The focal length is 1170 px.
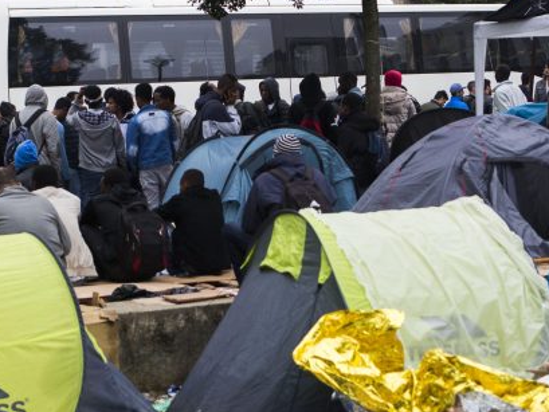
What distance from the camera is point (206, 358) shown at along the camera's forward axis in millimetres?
7445

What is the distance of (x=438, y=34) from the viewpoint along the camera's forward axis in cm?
2278

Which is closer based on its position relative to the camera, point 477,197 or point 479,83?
point 477,197

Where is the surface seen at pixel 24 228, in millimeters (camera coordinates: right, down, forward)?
(-1723, 158, 8013)

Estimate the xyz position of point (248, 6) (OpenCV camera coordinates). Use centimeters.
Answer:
(-46, -365, 2123)

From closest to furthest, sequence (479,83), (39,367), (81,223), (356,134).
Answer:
(39,367) < (81,223) < (356,134) < (479,83)

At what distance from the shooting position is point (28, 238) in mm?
6821

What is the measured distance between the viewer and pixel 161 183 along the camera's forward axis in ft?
43.4

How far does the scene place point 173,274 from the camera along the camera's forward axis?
10201mm

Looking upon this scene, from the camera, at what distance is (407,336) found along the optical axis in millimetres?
6870

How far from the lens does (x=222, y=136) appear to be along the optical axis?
41.1 feet

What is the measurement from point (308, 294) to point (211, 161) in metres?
5.43

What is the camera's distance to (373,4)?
1336 cm

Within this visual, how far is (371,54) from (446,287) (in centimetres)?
654

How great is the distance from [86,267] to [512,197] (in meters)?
4.17

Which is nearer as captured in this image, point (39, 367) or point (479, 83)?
point (39, 367)

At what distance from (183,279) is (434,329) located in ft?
10.8

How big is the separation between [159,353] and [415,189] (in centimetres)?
319

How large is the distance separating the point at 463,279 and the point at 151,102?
23.3 ft

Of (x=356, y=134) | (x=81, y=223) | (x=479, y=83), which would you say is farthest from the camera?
(x=479, y=83)

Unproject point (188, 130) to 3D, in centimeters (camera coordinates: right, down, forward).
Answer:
(-98, -86, 1333)

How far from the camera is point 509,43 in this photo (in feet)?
78.5

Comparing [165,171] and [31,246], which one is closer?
[31,246]
